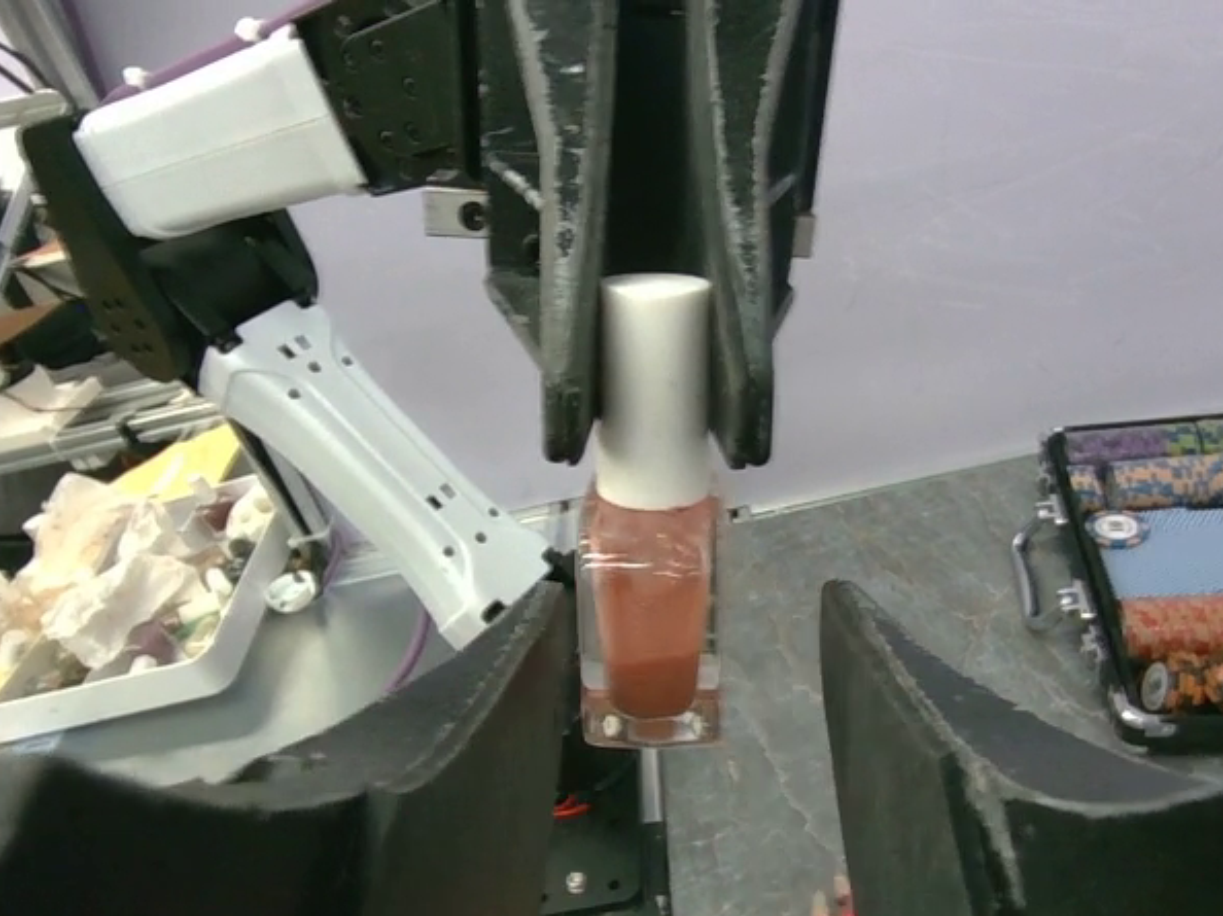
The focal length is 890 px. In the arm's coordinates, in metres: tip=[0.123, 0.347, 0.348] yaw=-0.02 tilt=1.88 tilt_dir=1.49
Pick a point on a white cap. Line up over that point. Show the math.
White cap: pixel (653, 433)
Where the gripper would land: (696, 596)
Gap right in the image ≈ 0.002 m
Gap up in the image ≈ -0.016 m (measured parallel to the ground, though from here the point appears above the landing spot)
Image right, in the arm's axes = (cos(yaw), sin(yaw)) = (cos(-0.02), sin(-0.02)) = (1.000, -0.020)
Image up, in the arm's axes = (-sin(yaw), cos(yaw)) = (0.020, 1.000)
Move = gap right × image right + gap up × image up = 0.002 × (1.000, -0.020) + (-0.016) × (0.020, 1.000) = (0.002, -0.016) m
Target = tip + move = (0.123, 0.347) + (0.002, -0.016) = (0.125, 0.331) m
Distance to move = √(0.002² + (-0.016)²) = 0.016 m
Lined up before the move (within 0.02 m)? 0.016 < 0.02, so yes
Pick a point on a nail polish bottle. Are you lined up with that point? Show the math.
Nail polish bottle: pixel (653, 509)
Where the gripper would land: (696, 596)
Gap right in the image ≈ 0.000 m
Gap up in the image ≈ -0.019 m (measured parallel to the ground, though from here the point appears above the landing spot)
Image right, in the arm's axes = (cos(yaw), sin(yaw)) = (cos(-0.02), sin(-0.02)) = (1.000, -0.020)
Image up, in the arm's axes = (-sin(yaw), cos(yaw)) = (0.020, 1.000)
Move = gap right × image right + gap up × image up = 0.000 × (1.000, -0.020) + (-0.019) × (0.020, 1.000) = (0.000, -0.019) m
Target = tip + move = (0.123, 0.347) + (0.000, -0.019) = (0.123, 0.328) m
Distance to move = √(0.000² + (-0.019)²) = 0.019 m
Lined up (within 0.02 m)? 0.019 < 0.02, so yes
